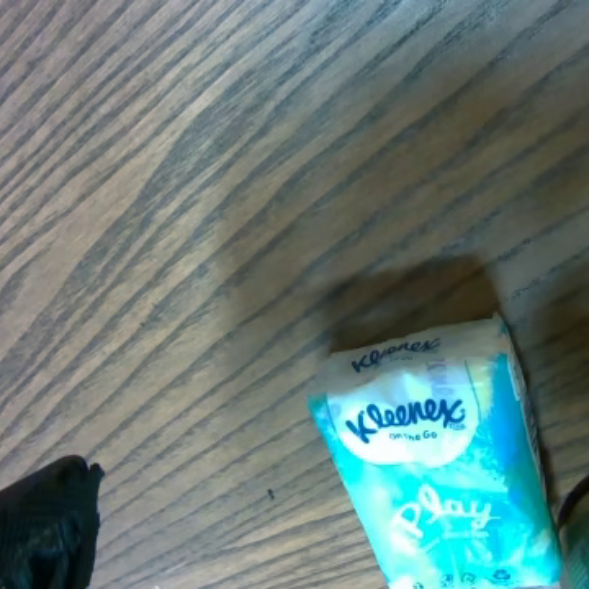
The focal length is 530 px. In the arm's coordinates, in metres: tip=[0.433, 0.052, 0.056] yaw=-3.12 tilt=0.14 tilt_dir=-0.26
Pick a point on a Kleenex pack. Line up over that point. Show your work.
Kleenex pack: pixel (418, 403)
Where the gripper would land: (395, 378)
Gap right in the picture ~ 0.006 m
Gap up in the picture ~ -0.005 m
Picture right, in the arm's axes = (cos(yaw), sin(yaw)) = (cos(-3.12), sin(-3.12)) = (-1.000, -0.022)
Picture up, in the arm's axes = (-sin(yaw), cos(yaw)) = (0.022, -1.000)
Move = gap right * picture right + gap up * picture up = 0.006 * (-1.000, -0.022) + (-0.005) * (0.022, -1.000) = (-0.006, 0.005) m
New position = tip + move = (0.433, 0.052) + (-0.006, 0.005) = (0.427, 0.057) m
Length of the move = sqrt((-0.006)**2 + 0.005**2) = 0.008 m
Already lined up (within 0.02 m)? 0.008 < 0.02, so yes
